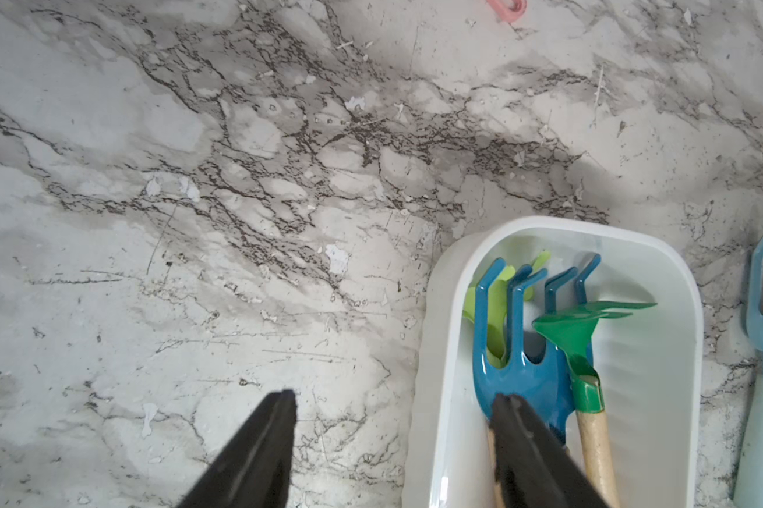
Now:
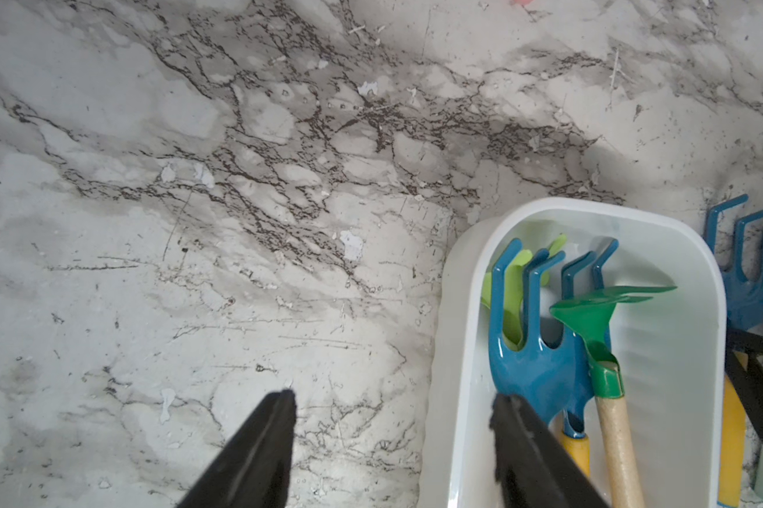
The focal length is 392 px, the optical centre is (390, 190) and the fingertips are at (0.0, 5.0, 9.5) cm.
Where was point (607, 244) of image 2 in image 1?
[590, 259]
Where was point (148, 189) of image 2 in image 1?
[132, 203]
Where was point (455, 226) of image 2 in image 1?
[440, 240]
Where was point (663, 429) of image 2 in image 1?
[642, 441]
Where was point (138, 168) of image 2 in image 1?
[123, 181]
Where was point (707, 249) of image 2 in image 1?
[685, 267]
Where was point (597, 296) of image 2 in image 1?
[580, 311]
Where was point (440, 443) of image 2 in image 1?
[422, 457]
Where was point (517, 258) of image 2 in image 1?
[501, 274]
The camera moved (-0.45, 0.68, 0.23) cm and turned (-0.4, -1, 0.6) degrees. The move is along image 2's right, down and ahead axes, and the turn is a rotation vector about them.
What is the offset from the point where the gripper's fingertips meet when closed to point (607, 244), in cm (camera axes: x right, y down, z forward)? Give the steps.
Match in image 1: (590, 259)
Lens distortion: small, but non-square pixels can throw off triangulation
Depth: about 25.5 cm
Right of the camera: about 14.1 cm
Down from the camera: about 3.3 cm
From the fingertips = (right, down, depth) - fingertips = (14.1, 3.3, 25.5) - (0.0, 5.0, 9.5) = (14.1, -1.7, 16.0) cm
Between the fingers? no
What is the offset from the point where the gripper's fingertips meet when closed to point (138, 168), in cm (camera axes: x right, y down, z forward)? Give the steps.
Match in image 1: (123, 181)
Lens distortion: small
Without the rotation = (123, 181) rotated by (0.4, 1, -0.6) degrees = (133, 181)
Parallax in y = 181 - 168 = 13 px
Pixels from centre = 181 - 190 = -9 px
Depth = (focal length * move down - pixels from centre * move ahead) / parallax = (392 * 0.68 - (-9) * 0.23) / 13 = (266.56 - (-2.07)) / 13 = 268.63 / 13 = 20.7 cm
Right of the camera = (x - centre x) * depth / focal length = (138 - 390) * 20.7 / 392 = -13.3 cm
Down from the camera = (y - centre y) * depth / focal length = (168 - 190) * 20.7 / 392 = -1.2 cm
From the fingertips = (right, down, depth) - fingertips = (-13.3, -1.2, 20.7) - (0.0, 5.0, 9.5) = (-13.3, -6.2, 11.2) cm
Between the fingers? no
